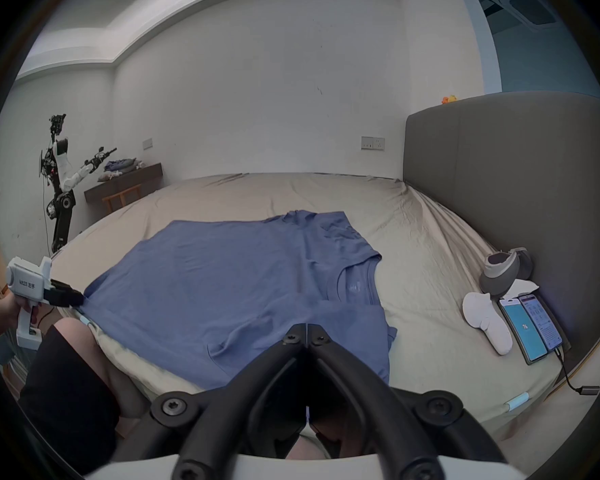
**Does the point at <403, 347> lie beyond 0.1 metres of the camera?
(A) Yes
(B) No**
A

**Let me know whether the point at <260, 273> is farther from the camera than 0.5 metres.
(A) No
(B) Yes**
A

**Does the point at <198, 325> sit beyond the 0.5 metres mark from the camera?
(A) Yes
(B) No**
B

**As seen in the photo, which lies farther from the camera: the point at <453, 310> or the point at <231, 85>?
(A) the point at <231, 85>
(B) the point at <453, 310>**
A

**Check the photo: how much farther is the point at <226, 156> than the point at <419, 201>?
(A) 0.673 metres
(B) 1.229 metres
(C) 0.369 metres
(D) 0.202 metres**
A

